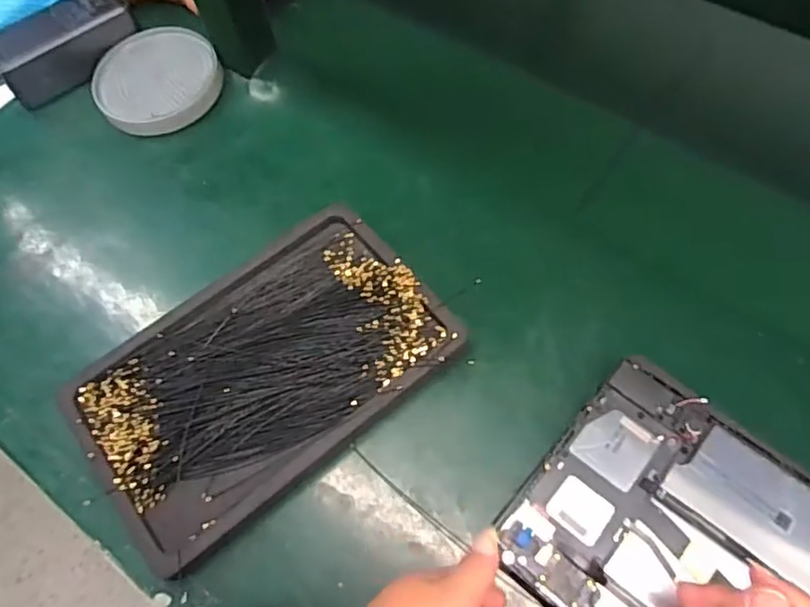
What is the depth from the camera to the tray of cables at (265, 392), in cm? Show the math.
Edges: (109, 490), (404, 261)
Physical size parallel to the image plane ≈ 25.9 cm
Size in the image = √((404 - 109)² + (490 - 261)²) = 373 px
Focal length ≈ 620 px
Depth = focal length · physical size / size in the image = 620 · 25.9 / 373 = 43.1 cm
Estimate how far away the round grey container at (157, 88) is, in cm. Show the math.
Edges: (90, 81), (224, 81)
Physical size parallel to the image plane ≈ 12.1 cm
Size in the image = 224 - 90 = 134 px
Depth = focal length · physical size / size in the image = 620 · 12.1 / 134 = 56.0 cm
